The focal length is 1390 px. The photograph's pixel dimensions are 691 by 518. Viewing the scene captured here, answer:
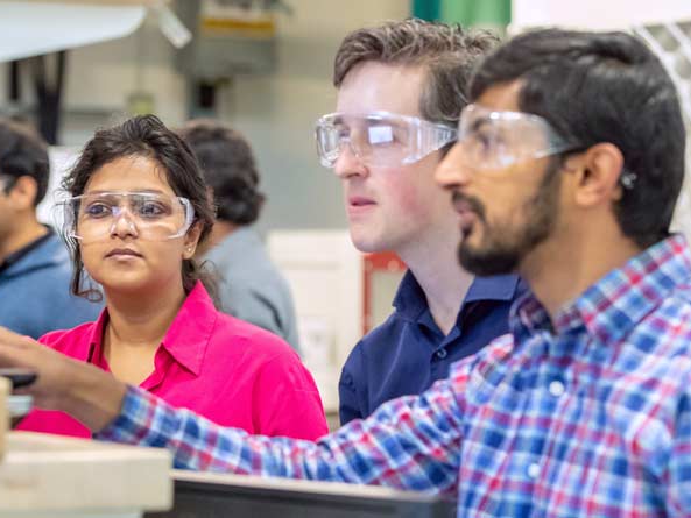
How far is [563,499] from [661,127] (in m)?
0.36

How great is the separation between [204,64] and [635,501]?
5.88m

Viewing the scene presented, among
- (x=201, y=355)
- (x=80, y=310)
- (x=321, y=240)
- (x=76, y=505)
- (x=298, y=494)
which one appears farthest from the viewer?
(x=321, y=240)

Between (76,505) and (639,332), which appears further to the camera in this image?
(639,332)

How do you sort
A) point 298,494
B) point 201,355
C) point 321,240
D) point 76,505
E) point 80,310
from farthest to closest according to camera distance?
1. point 321,240
2. point 80,310
3. point 201,355
4. point 298,494
5. point 76,505

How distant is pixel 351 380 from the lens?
1.95 meters

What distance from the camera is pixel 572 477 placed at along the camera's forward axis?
1259 millimetres

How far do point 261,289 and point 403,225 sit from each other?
4.71ft

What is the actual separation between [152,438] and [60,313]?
1994 mm

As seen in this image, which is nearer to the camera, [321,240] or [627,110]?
[627,110]

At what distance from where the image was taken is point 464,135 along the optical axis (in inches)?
52.8

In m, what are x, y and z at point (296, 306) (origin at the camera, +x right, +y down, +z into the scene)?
(-0.22, 0.22, 6.27)

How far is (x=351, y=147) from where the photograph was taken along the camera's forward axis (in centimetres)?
181

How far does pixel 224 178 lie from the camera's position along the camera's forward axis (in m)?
3.36

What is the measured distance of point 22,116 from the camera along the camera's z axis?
6608 millimetres

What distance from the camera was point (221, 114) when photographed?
7.32m

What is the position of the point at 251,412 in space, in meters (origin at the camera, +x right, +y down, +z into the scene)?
(-0.14, 0.22, 2.00)

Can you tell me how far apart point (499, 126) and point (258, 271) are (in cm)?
200

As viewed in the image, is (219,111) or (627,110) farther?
(219,111)

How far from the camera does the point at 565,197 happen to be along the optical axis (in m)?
1.31

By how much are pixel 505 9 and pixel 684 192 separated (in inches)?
45.0

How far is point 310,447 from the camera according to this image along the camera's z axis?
1.53 m

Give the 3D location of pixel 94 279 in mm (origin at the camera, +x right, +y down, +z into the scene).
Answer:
(-390, 33, 2154)
